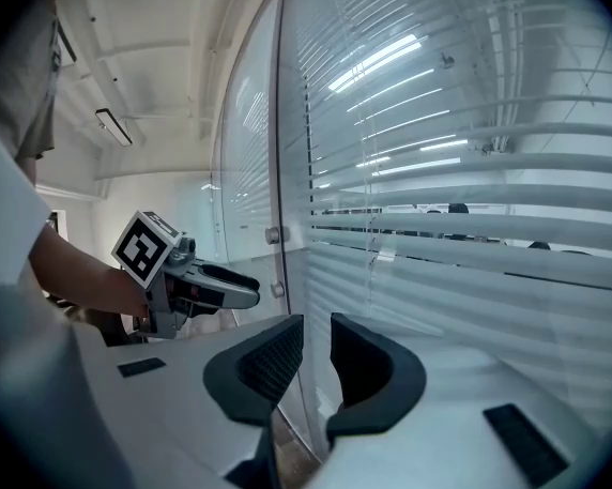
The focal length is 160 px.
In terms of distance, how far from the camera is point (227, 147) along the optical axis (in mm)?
926

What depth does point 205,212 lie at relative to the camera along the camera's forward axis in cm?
392.8

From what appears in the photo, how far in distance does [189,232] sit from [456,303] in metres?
4.83

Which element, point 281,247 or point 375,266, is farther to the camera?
point 281,247

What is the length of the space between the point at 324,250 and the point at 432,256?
158 millimetres

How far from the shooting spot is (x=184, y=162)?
335.7cm

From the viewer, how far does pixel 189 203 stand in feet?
12.11

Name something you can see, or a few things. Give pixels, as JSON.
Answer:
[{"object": "glass pane", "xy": [285, 124]}, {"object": "blinds", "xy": [492, 231]}]

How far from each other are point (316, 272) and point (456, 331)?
0.713 feet

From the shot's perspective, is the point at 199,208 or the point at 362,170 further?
the point at 199,208

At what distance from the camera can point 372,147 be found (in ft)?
0.50

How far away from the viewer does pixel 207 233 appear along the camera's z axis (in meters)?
3.97

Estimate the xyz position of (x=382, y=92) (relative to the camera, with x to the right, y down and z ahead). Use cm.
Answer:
(8.1, -16.5, 12.1)

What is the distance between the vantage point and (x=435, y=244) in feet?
0.38

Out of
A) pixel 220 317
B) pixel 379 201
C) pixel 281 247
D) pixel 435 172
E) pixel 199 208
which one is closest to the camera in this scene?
pixel 435 172

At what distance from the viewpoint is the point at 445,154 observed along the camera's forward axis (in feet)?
0.31

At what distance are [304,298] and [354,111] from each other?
31.4 cm

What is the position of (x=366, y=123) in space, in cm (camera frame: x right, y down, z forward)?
(6.8, -14.0, 15.0)
